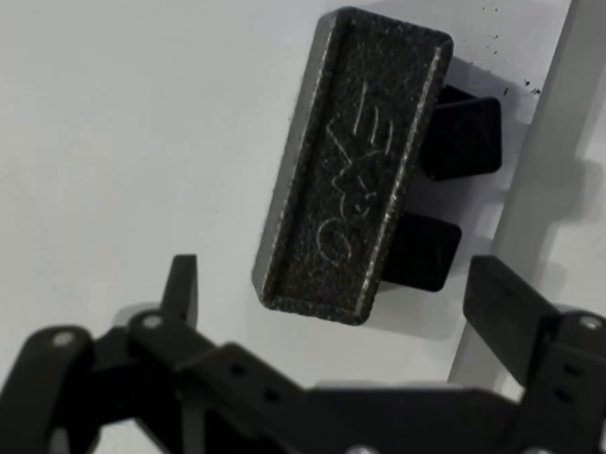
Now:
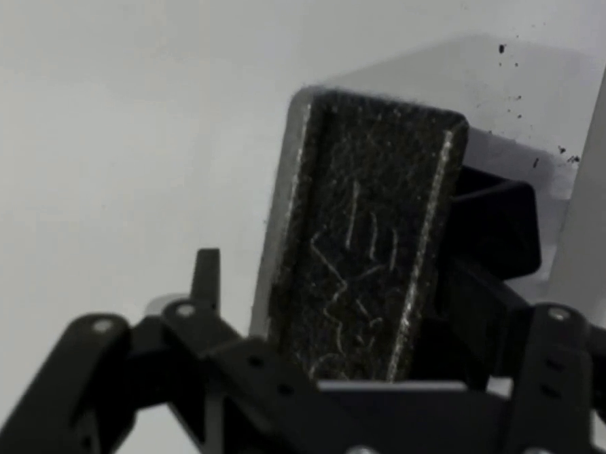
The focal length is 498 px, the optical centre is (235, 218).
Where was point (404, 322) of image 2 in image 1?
[393, 196]
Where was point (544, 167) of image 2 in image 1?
[512, 95]
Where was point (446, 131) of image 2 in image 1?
[436, 47]
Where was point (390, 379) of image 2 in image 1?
[378, 242]
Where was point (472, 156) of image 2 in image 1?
[455, 80]
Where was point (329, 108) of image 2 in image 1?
[349, 21]
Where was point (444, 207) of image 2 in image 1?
[430, 107]
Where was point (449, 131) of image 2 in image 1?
[438, 47]
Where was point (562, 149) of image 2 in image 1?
[527, 82]
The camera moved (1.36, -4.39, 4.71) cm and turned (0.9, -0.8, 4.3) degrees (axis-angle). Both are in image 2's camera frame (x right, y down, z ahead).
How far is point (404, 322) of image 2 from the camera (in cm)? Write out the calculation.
Match in image 1: (393, 196)
Lens distortion: small
Corrected for the turn = (393, 196) rotated by (-0.9, 0.8, -4.3) degrees = (399, 192)
Parallax in y = 192 - 322 = -130 px
Pixels from centre = 192 - 218 = -26 px
Depth = (focal length * move down - pixels from centre * move ahead) / parallax = (498 * (-4.39) - (-26) * 4.71) / (-130) = (-2186.22 - (-122.46)) / (-130) = -2063.76 / (-130) = 15.9 cm
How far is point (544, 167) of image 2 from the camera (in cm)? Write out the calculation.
Match in image 1: (512, 95)
Lens distortion: small
Corrected for the turn = (512, 95) rotated by (-0.9, 0.8, -4.3) degrees = (510, 82)
Parallax in y = 82 - 167 = -85 px
Pixels from centre = 82 - 218 = -136 px
Depth = (focal length * move down - pixels from centre * move ahead) / parallax = (498 * (-4.39) - (-136) * 4.71) / (-85) = (-2186.22 - (-640.56)) / (-85) = -1545.66 / (-85) = 18.2 cm
